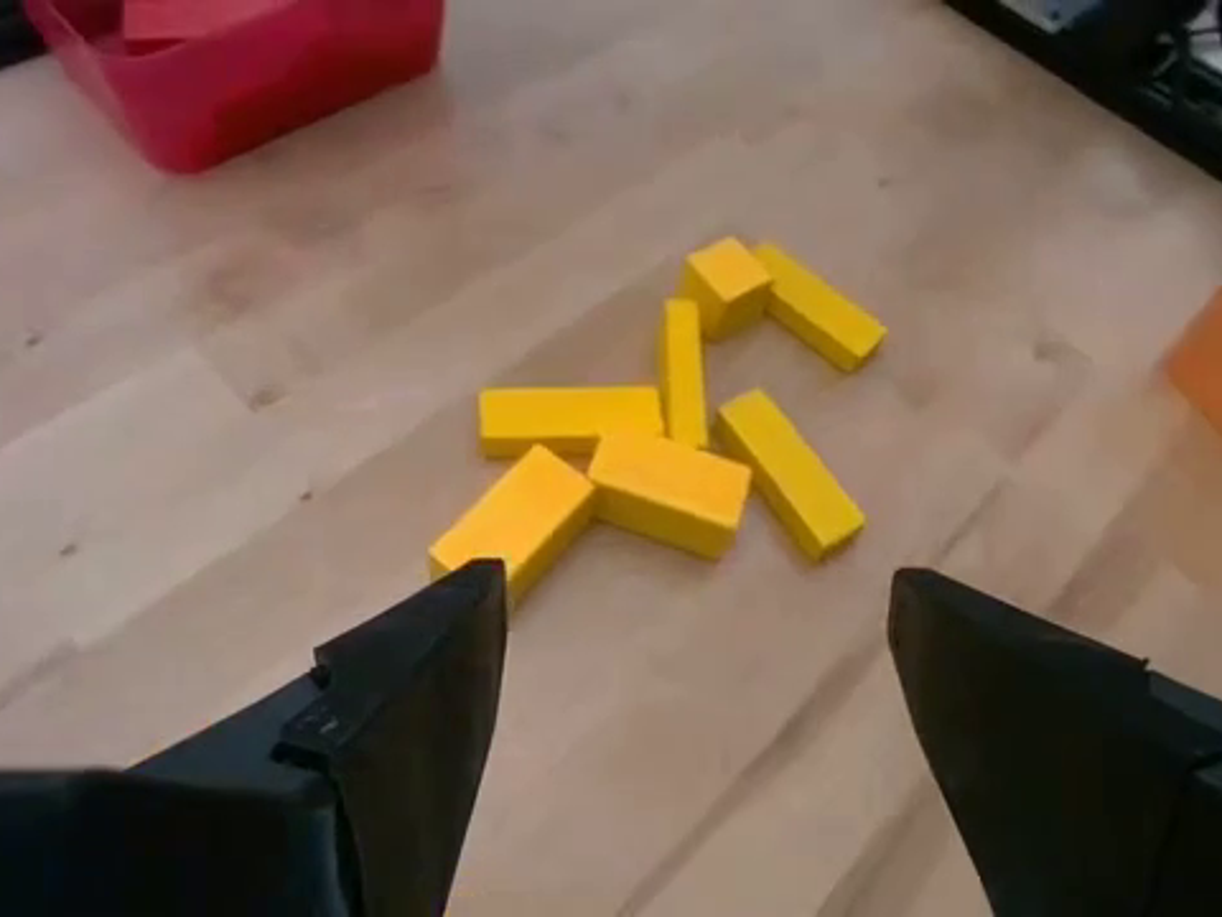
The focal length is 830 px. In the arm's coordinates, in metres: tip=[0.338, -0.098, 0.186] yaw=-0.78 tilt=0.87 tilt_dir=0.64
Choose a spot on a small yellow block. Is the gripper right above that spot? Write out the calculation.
Small yellow block: pixel (558, 419)
Where the gripper would land: (551, 803)
Error right in the picture ≈ -0.003 m
Error up in the picture ≈ 0.144 m
Picture right, in the arm's axes = (cos(yaw), sin(yaw)) = (cos(-0.78), sin(-0.78)) = (0.711, -0.703)
Picture up, in the arm's axes = (-sin(yaw), cos(yaw)) = (0.703, 0.711)
Move = error right × picture right + error up × picture up = -0.003 × (0.711, -0.703) + 0.144 × (0.703, 0.711) = (0.099, 0.104) m
Goal = tip + move = (0.338, -0.098) + (0.099, 0.104) = (0.437, 0.006) m
Distance to move = √(0.099² + 0.104²) = 0.144 m
Lined up (within 0.02 m)? 0.144 ≥ 0.02, so no
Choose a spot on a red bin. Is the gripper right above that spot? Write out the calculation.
Red bin: pixel (202, 98)
Where the gripper would land: (551, 803)
Error right in the picture ≈ -0.173 m
Error up in the picture ≈ 0.290 m
Picture right, in the arm's axes = (cos(yaw), sin(yaw)) = (cos(-0.78), sin(-0.78)) = (0.711, -0.703)
Picture up, in the arm's axes = (-sin(yaw), cos(yaw)) = (0.703, 0.711)
Move = error right × picture right + error up × picture up = -0.173 × (0.711, -0.703) + 0.290 × (0.703, 0.711) = (0.081, 0.328) m
Goal = tip + move = (0.338, -0.098) + (0.081, 0.328) = (0.419, 0.230) m
Distance to move = √(0.081² + 0.328²) = 0.338 m
Lined up (within 0.02 m)? 0.338 ≥ 0.02, so no
